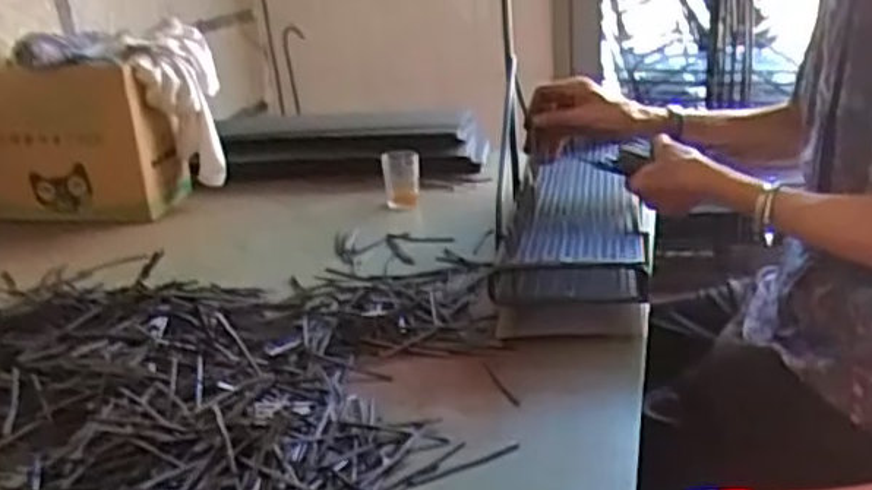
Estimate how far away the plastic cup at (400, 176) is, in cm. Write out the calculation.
Opposite edges: (399, 150), (403, 209)
True span ≈ 9.1 cm
Apparent span = √((403 - 399)² + (209 - 150)²) = 59 px
Focal length ≈ 900 px
Depth = focal length × true span / apparent span = 900 × 9.1 / 59 = 138.8 cm
